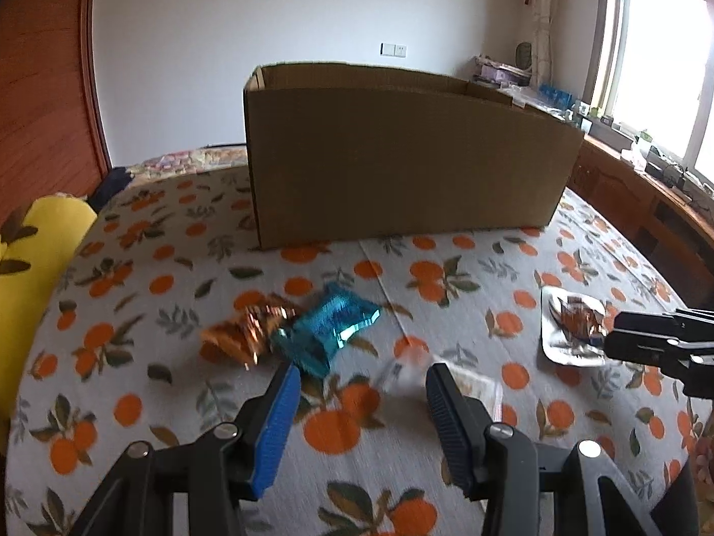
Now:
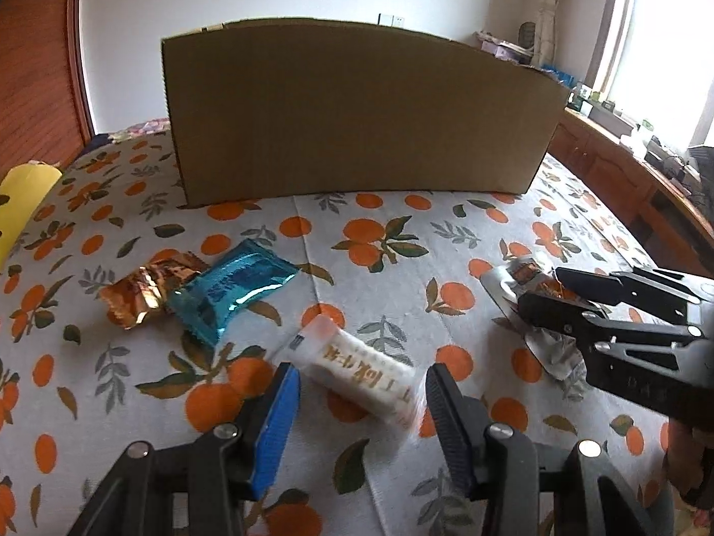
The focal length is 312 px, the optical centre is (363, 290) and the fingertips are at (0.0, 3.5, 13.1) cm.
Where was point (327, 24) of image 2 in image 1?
[380, 86]
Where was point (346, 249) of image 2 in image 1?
[416, 288]
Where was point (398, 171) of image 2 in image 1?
[442, 214]
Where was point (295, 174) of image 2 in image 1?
[358, 220]
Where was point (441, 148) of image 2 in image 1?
[481, 194]
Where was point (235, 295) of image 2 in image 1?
[339, 333]
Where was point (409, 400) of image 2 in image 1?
[494, 406]
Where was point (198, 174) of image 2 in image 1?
[272, 221]
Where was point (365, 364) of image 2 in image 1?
[458, 381]
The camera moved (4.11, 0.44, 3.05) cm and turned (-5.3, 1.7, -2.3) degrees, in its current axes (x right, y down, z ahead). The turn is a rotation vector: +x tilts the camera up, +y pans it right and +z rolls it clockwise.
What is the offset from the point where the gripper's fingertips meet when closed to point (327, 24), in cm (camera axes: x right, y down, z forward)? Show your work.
Match in image 1: (380, 86)
Lens distortion: too large to triangulate
Depth by eye ≈ 12.1 cm
Right of the camera ≈ -2.0 cm
Down from the camera ≈ -14.3 cm
Offset = (right, down, depth) - fingertips = (-2.0, -14.3, 12.1) - (0.0, 3.5, 13.1) = (-2.0, -17.8, -1.0) cm
Between the fingers? no
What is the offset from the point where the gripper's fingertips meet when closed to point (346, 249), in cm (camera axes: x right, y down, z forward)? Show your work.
Match in image 1: (416, 288)
Lens distortion: small
With the camera's turn undone = (416, 288) rotated by (5.3, -1.7, 2.3) degrees = (407, 261)
Parallax in x = 407 - 346 = 61 px
Pixels from centre = 407 - 363 = 44 px
Depth = (focal length · move right - pixels from centre · move ahead) / parallax = (312 · 4.11 - 44 · 3.05) / 61 = (1282.32 - 134.2) / 61 = 1148.12 / 61 = 18.8 cm
Right of the camera = (x - centre x) · depth / focal length = (346 - 363) · 18.8 / 312 = -1.0 cm
Down from the camera = (y - centre y) · depth / focal length = (249 - 290) · 18.8 / 312 = -2.5 cm
Offset = (right, down, depth) - fingertips = (-1.0, -2.5, 18.8) - (0.0, 3.5, 13.1) = (-1.0, -6.0, 5.7) cm
Between the fingers? no
